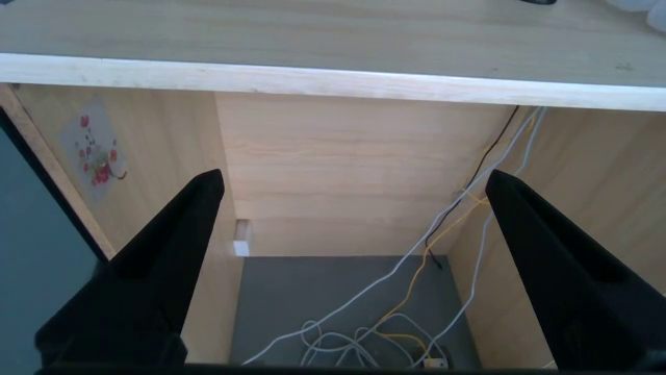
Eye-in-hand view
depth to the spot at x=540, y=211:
10.6 cm
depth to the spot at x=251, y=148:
83.6 cm
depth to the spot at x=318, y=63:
20.5 cm
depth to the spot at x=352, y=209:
104.8 cm
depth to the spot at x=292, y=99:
75.2 cm
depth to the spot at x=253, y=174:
90.4 cm
